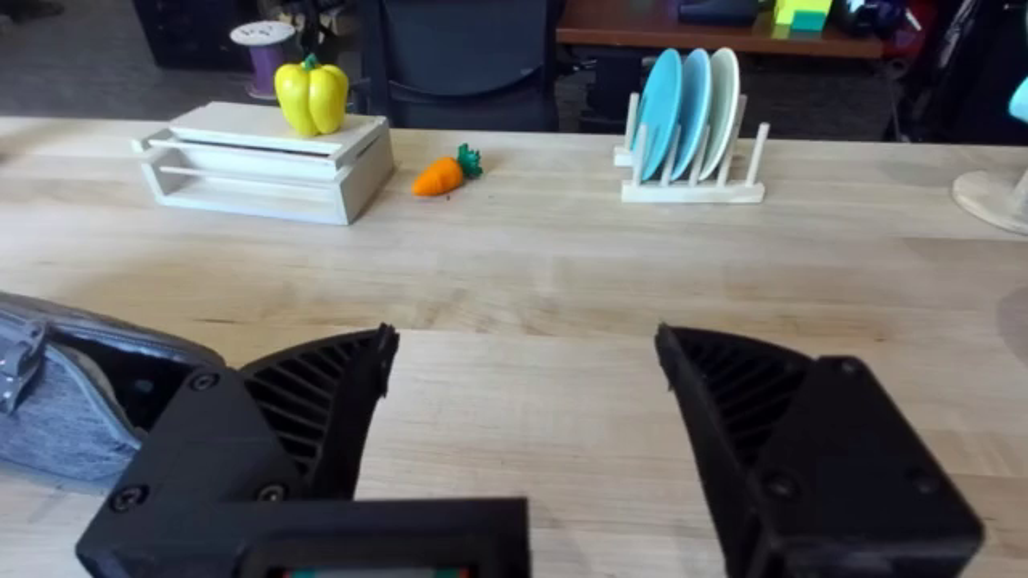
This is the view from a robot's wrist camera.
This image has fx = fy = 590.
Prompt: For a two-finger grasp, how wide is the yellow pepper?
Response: About 5.7 centimeters across.

